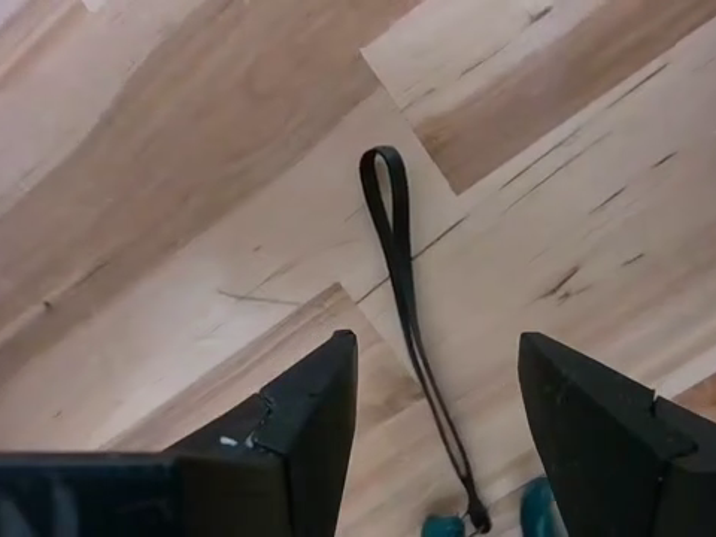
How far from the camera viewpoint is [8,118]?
0.460ft

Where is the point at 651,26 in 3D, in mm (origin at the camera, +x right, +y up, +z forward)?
(76, 63, 120)

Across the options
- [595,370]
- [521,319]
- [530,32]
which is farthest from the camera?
[521,319]

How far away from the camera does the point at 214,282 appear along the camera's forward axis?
15.0 cm

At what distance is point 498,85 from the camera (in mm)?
126

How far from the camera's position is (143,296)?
15.3 centimetres

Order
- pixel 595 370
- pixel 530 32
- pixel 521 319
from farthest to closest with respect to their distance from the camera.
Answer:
pixel 521 319
pixel 530 32
pixel 595 370

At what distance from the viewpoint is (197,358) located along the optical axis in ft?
0.516

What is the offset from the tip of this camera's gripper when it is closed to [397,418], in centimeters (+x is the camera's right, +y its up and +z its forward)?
(-0.5, -2.9, 5.0)

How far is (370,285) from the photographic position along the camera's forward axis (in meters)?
0.143

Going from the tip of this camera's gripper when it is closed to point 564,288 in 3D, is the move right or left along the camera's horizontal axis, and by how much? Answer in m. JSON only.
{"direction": "right", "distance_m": 0.044}

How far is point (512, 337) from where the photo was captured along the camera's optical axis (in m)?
0.145

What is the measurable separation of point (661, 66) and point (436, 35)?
6.1 centimetres

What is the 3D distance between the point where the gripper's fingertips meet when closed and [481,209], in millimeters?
48

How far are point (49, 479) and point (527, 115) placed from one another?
0.417ft

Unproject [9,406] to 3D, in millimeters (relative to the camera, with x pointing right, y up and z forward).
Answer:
(-114, -45, 165)

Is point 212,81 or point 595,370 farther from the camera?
point 212,81

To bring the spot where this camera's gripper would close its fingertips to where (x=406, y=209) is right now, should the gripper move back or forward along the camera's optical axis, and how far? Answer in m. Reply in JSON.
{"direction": "forward", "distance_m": 0.025}

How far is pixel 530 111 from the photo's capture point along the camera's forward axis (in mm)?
127

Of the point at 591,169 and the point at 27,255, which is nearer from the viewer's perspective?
the point at 591,169

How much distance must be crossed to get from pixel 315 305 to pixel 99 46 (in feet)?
0.299

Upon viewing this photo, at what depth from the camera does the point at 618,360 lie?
14.7cm

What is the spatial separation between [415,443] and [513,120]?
0.106 m

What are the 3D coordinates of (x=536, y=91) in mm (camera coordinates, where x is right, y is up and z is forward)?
(48, 47, 126)

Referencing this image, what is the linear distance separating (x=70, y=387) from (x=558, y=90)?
0.174m

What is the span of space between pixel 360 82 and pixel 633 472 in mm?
109

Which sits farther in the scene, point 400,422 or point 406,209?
point 400,422
